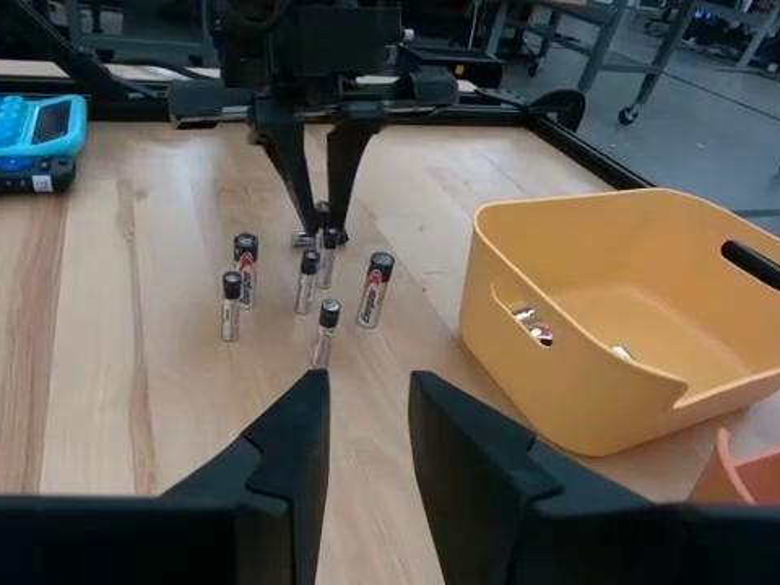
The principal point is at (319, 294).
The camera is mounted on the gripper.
<question>the fingertips are the origin. camera axes are x right, y down, z forward. where is the silver battery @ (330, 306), in cm?</question>
<answer>(-0.6, -1.3, 16.4)</answer>
